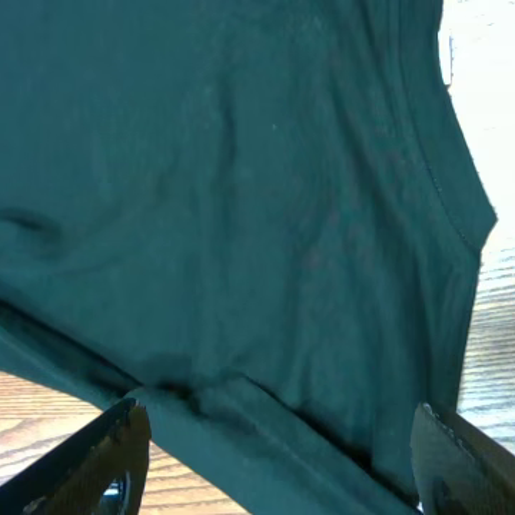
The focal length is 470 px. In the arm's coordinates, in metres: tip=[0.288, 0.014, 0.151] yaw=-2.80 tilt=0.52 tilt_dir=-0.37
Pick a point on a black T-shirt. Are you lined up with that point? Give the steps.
Black T-shirt: pixel (158, 208)
Spot straight below the gripper: (402, 296)
Gap right in the picture ~ -0.158 m
Gap up in the picture ~ 0.046 m
Picture right, in the arm's axes = (cos(yaw), sin(yaw)) = (cos(-2.80), sin(-2.80)) = (-0.942, -0.335)
Picture up, in the arm's axes = (-sin(yaw), cos(yaw)) = (0.335, -0.942)
Move = gap right * picture right + gap up * picture up = -0.158 * (-0.942, -0.335) + 0.046 * (0.335, -0.942) = (0.164, 0.010) m
Goal = tip + move = (0.288, 0.014) + (0.164, 0.010) = (0.452, 0.024) m
Length of the move = sqrt(0.164**2 + 0.010**2) = 0.164 m
Lined up (within 0.02 m)? 0.164 >= 0.02, so no
